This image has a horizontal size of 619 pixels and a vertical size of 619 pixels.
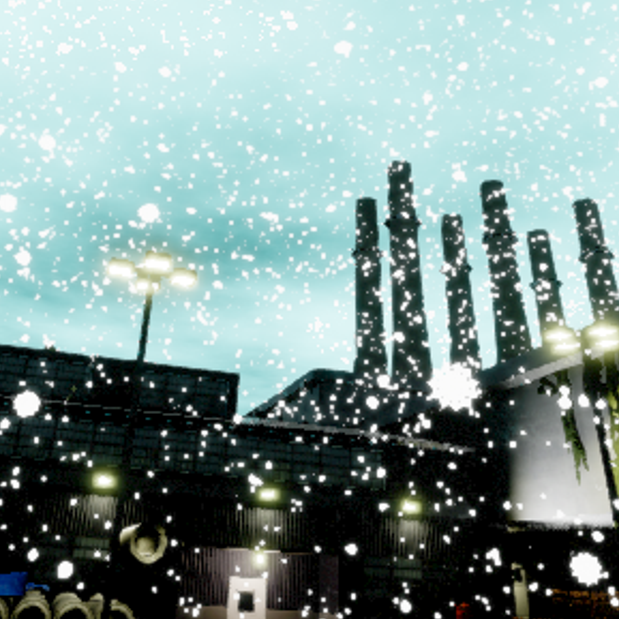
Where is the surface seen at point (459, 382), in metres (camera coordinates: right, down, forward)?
(0.58, 0.25, 2.89)

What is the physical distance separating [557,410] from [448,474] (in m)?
5.44

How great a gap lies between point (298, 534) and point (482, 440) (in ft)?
31.4

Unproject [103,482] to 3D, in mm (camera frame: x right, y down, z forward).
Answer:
(-7501, 5931, 25910)

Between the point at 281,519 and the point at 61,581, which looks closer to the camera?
the point at 61,581

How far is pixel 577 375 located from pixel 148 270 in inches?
666

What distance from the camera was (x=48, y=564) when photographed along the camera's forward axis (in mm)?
24941

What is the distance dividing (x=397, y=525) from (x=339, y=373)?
23308 millimetres

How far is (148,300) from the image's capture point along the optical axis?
18846 millimetres

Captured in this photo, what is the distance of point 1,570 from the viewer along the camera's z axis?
79.6 ft

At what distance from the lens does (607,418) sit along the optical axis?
25889 millimetres

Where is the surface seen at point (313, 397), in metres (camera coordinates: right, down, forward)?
(0.08, 6.04, 54.61)

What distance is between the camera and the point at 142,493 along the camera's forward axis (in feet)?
86.9

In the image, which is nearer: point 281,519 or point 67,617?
point 67,617

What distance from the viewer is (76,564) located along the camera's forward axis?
25.2 m

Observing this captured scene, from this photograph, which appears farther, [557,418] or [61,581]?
[557,418]

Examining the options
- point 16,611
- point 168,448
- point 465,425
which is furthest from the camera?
point 465,425

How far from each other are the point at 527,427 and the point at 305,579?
10707 mm

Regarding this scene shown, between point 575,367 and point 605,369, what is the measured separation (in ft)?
5.06

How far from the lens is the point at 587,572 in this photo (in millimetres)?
4469

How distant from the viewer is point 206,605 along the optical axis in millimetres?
28129

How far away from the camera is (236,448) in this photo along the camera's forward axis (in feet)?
92.8

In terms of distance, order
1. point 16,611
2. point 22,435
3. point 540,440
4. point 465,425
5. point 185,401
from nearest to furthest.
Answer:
point 16,611, point 22,435, point 540,440, point 185,401, point 465,425
